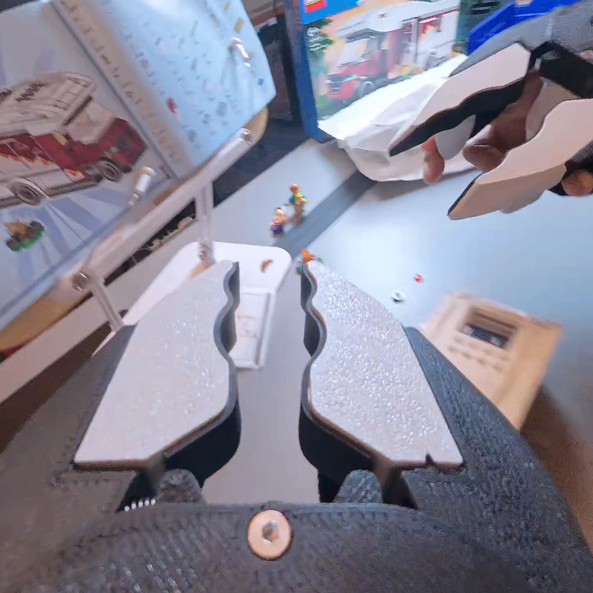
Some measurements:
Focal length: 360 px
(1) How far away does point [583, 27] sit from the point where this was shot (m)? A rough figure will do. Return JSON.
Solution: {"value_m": 0.21}
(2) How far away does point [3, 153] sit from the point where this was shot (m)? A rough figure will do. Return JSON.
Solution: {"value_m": 0.19}
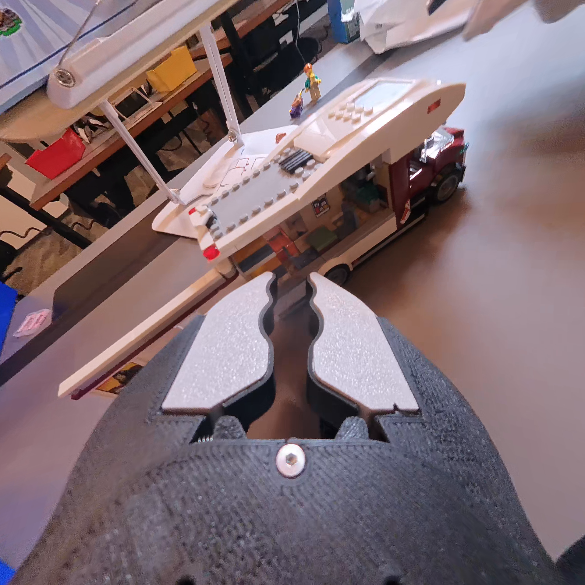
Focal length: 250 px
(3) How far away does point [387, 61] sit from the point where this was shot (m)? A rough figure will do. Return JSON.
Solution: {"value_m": 0.36}
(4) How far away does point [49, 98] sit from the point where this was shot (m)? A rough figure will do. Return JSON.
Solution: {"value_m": 0.19}
